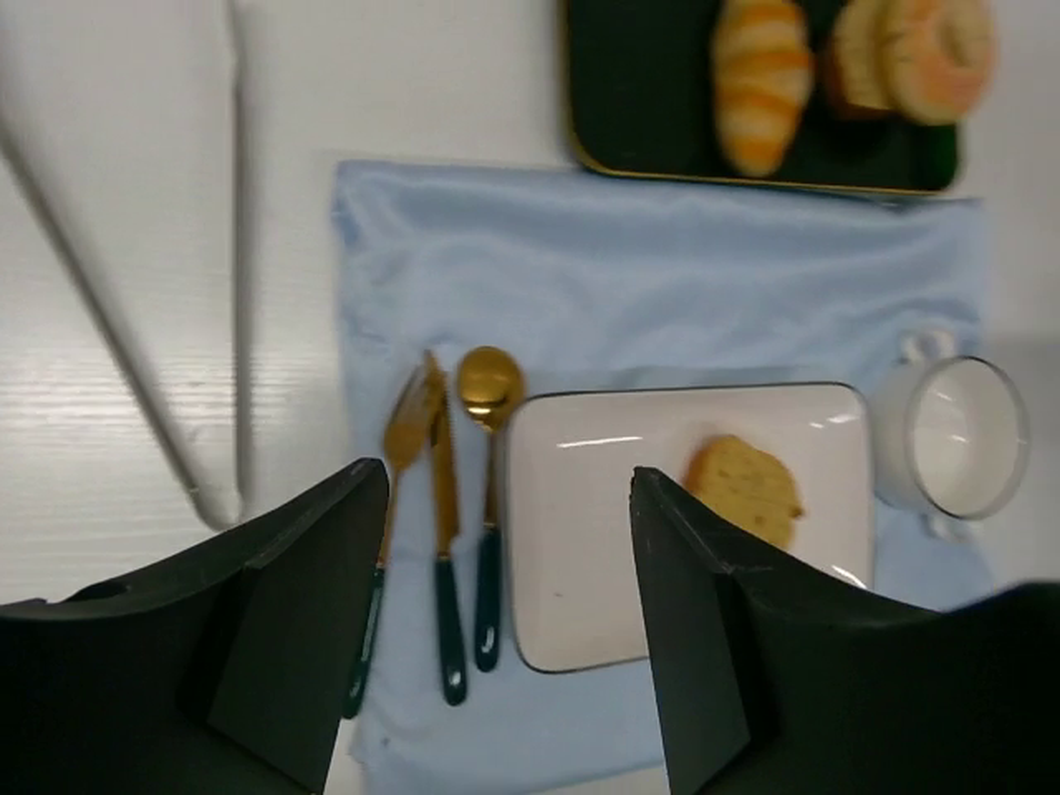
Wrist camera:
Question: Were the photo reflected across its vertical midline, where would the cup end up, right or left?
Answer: left

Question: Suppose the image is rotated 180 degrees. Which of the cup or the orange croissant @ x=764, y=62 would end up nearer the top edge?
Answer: the cup

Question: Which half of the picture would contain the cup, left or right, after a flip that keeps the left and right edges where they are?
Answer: right

